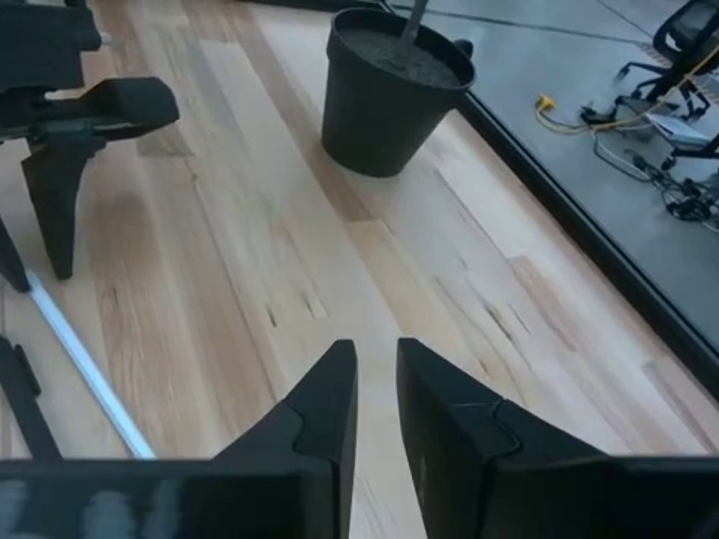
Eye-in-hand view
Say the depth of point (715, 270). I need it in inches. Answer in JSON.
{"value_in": 90.3}

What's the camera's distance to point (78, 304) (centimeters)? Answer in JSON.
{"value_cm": 25.6}

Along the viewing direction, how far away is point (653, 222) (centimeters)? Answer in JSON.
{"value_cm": 241.0}

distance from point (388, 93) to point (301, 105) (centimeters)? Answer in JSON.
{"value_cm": 14.1}

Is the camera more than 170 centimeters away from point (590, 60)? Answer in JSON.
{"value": true}

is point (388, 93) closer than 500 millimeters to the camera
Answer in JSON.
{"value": true}

